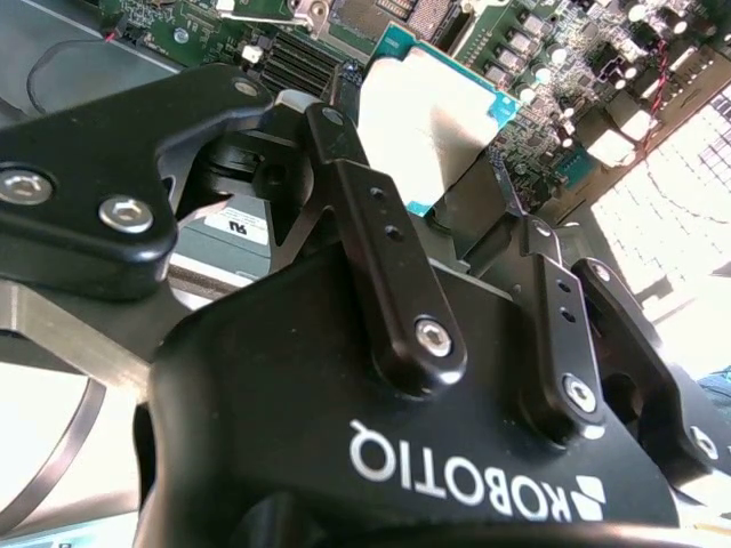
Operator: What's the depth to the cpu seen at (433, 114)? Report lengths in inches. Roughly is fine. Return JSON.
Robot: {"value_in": 5}
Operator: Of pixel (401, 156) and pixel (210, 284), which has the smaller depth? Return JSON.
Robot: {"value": "pixel (401, 156)"}
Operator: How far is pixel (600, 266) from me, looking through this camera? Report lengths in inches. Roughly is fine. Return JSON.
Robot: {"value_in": 4}
